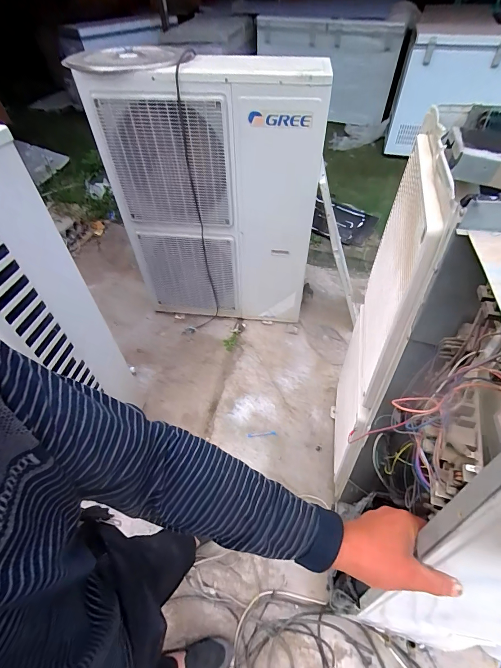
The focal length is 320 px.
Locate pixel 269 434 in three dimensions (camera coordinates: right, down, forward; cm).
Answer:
(9.3, 50.9, 158.7)

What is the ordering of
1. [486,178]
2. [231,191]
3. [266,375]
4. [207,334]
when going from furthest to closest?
[207,334], [266,375], [231,191], [486,178]

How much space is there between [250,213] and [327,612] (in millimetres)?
1686

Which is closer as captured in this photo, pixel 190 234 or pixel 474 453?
pixel 474 453

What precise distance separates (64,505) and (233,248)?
61.95 inches

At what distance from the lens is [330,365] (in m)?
1.823

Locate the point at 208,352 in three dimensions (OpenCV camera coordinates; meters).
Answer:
(-0.261, 0.114, 1.963)

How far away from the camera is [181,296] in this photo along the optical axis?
2061mm

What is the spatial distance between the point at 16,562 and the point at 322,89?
1.523 m

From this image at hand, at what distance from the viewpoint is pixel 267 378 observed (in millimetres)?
1802

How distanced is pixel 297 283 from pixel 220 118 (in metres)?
0.887

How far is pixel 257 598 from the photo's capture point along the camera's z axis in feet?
3.766

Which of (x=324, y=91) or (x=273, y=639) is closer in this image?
(x=273, y=639)

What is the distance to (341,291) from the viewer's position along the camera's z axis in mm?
2304

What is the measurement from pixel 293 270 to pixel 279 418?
2.662 feet

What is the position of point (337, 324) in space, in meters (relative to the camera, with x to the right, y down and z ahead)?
(0.566, -0.062, 2.070)

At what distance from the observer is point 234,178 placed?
4.948ft

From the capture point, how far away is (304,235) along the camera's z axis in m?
1.622

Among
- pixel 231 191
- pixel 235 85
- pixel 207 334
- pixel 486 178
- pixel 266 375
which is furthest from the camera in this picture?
pixel 207 334

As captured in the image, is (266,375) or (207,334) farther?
(207,334)

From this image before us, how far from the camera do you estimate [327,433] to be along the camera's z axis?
1558mm

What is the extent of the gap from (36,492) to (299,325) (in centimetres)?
187.4

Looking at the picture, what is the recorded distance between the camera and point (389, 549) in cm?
35.4
